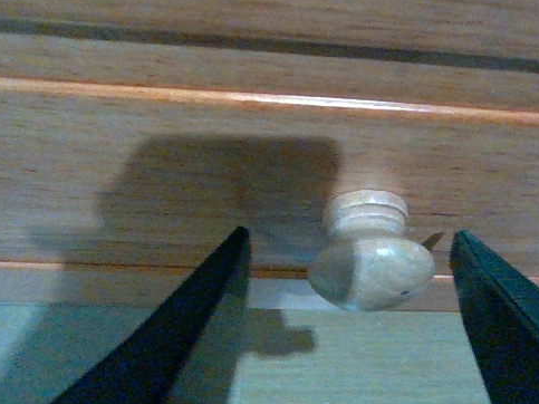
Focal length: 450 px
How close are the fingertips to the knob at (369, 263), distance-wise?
0.7 in
